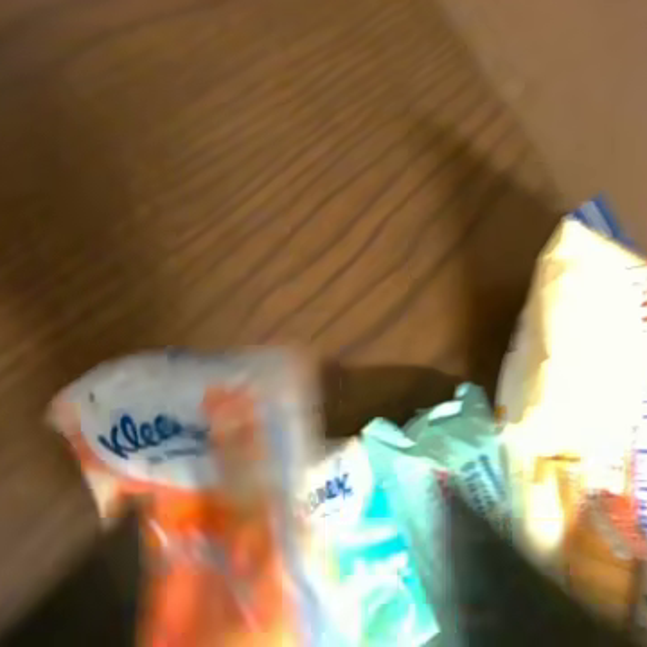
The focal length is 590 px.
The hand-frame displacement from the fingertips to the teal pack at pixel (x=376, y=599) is 32 millimeters right, 92 millimeters down and 64 millimeters forward.
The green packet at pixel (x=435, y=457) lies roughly 123 millimeters from the fingertips.
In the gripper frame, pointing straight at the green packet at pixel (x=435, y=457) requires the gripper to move down.
